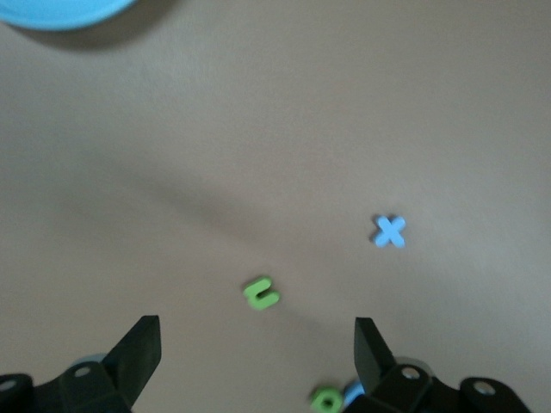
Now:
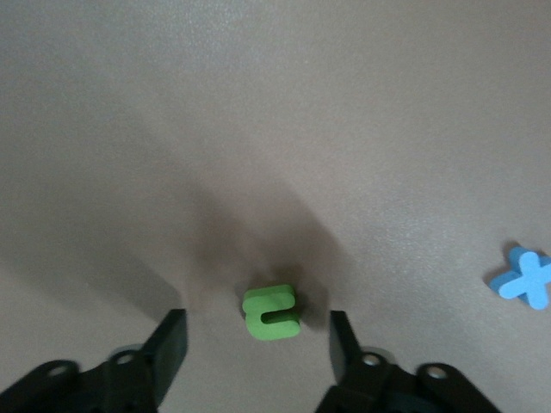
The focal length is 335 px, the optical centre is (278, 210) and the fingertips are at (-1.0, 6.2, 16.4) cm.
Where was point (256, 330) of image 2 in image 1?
[256, 304]
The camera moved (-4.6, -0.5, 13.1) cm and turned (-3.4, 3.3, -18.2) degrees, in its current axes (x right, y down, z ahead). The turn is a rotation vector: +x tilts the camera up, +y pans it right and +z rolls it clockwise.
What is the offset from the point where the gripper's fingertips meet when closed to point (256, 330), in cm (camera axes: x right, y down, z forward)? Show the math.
Same point in image 1: (256, 304)
Lens distortion: small
Without the rotation = (256, 304) rotated by (3.4, -3.3, 18.2) degrees = (212, 269)
Disparity in y = 269 - 330 = -61 px
Pixels from centre = 269 - 210 = 59 px
Depth = (focal length × move down - pixels from centre × move ahead) / disparity = (335 × (-0.5) - 59 × 13.1) / (-61) = (-167.5 - 772.9) / (-61) = -940.4 / (-61) = 15.4 cm
Right of the camera = (x - centre x) × depth / focal length = (256 - 278) × 15.4 / 335 = -1.0 cm
Down from the camera = (y - centre y) × depth / focal length = (330 - 210) × 15.4 / 335 = 5.5 cm
Offset = (right, down, depth) - fingertips = (-1.0, 5.5, 15.4) - (-1.0, 6.2, 16.4) = (0.0, -0.7, -1.0) cm
Would closing now pinch that exact spot? yes
